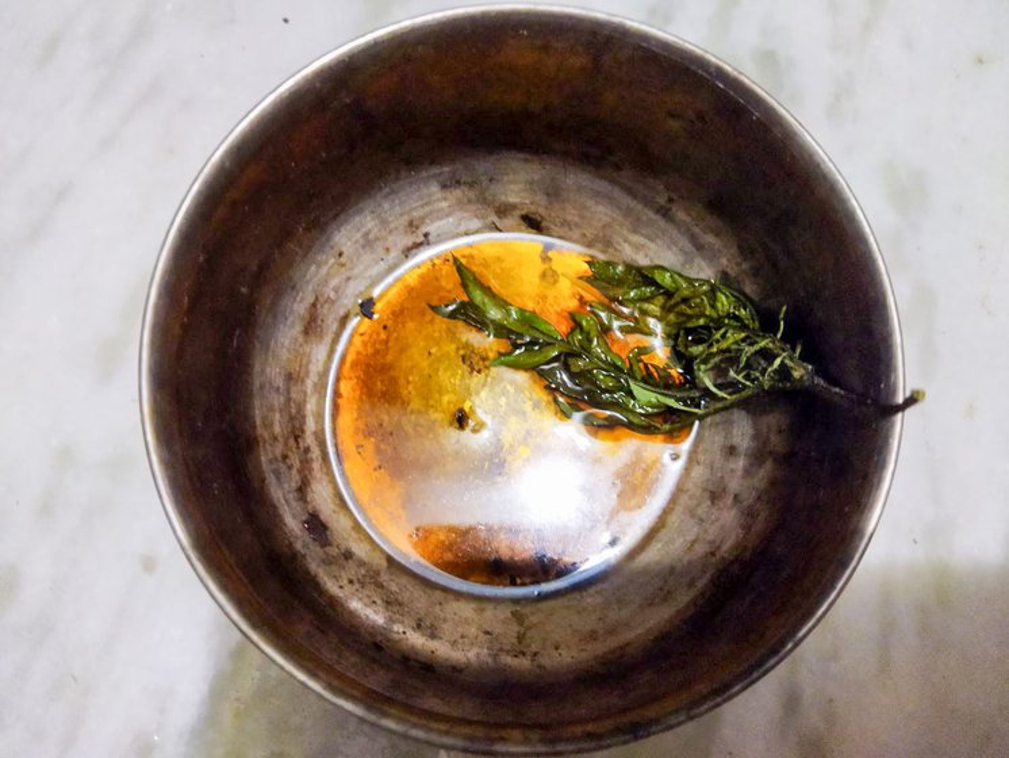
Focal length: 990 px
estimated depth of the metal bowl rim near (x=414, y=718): 7 inches
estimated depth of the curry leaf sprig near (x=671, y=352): 9 inches
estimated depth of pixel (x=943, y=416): 9 inches
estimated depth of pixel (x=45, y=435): 9 inches
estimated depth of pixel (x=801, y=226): 8 inches
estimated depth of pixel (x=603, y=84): 8 inches
